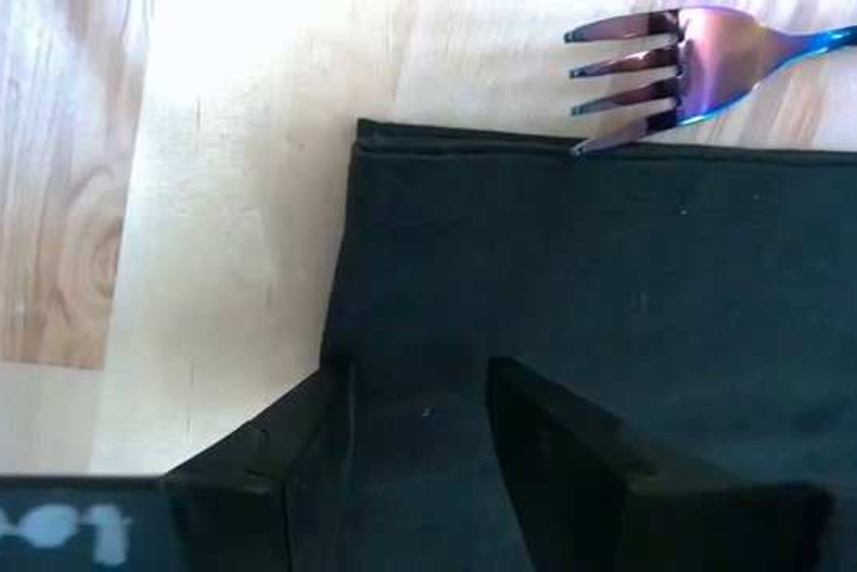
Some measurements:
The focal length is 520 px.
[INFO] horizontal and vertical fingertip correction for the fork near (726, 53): right 6.7 cm / up 6.6 cm
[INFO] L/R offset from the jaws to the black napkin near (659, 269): right 5.6 cm
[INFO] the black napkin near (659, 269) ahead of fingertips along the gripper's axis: 1.7 cm
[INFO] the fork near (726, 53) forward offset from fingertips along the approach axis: 2.7 cm
